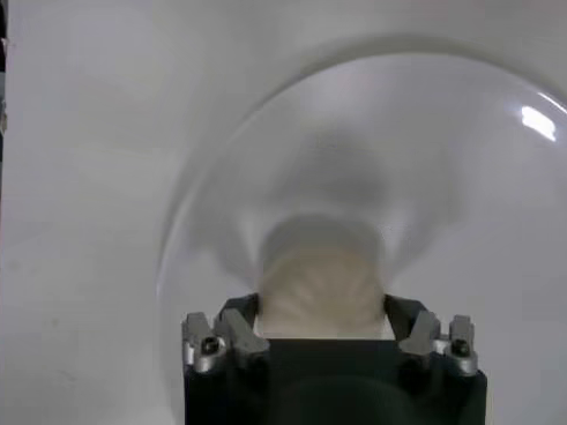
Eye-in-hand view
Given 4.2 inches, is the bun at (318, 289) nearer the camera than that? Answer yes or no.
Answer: No
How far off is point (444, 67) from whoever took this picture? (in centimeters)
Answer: About 21.9 centimeters
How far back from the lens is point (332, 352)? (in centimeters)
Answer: About 15.4 centimeters
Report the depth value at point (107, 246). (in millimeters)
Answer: About 246 millimeters
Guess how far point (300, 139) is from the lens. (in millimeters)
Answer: About 229 millimeters
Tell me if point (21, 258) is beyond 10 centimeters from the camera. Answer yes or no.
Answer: Yes
